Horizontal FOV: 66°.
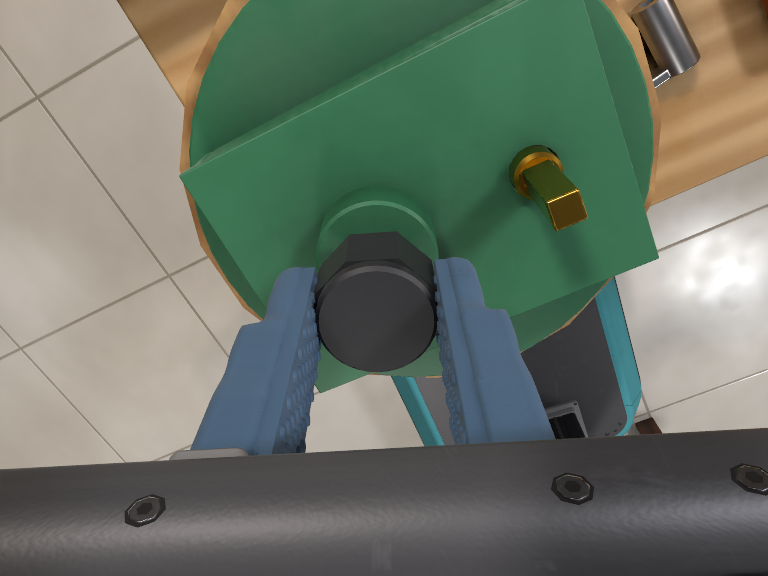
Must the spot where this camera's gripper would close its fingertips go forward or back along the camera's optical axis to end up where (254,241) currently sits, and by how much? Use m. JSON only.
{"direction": "forward", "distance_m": 0.032}

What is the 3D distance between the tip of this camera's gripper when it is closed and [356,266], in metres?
0.02

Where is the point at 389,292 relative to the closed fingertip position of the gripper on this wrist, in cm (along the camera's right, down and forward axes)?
(0.3, -0.1, -2.0)

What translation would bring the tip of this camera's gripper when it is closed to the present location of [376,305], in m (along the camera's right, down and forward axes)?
(0.000, 0.003, -0.018)

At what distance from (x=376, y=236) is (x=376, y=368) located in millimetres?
35

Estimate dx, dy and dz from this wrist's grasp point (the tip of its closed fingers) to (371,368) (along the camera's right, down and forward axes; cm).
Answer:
(-0.1, 1.9, -0.9)

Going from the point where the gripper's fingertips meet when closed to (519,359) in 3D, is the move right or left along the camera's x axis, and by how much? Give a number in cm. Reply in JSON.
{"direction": "right", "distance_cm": 2.8}

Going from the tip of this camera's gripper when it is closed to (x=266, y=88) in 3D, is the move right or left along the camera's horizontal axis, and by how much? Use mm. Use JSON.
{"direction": "left", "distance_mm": 39}

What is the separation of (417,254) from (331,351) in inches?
1.36

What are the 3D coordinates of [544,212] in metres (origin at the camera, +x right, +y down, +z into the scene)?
(0.043, -0.020, 0.160)

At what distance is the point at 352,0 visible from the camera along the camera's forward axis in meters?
0.19

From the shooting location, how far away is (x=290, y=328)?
13.1cm

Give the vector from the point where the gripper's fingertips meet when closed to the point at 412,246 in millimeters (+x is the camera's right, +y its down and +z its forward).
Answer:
(10, -13, -3)

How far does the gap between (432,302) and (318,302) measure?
2.8 centimetres

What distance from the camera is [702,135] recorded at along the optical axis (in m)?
0.39

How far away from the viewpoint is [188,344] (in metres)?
1.36

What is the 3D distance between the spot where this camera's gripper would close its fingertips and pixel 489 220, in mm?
52

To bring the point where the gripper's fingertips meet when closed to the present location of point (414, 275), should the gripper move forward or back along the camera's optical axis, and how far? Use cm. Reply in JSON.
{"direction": "back", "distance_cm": 1.9}

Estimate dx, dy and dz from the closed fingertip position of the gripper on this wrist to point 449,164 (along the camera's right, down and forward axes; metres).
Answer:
(0.022, -0.040, 0.020)

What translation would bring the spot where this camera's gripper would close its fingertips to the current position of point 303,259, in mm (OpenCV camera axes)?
(-25, -11, 35)
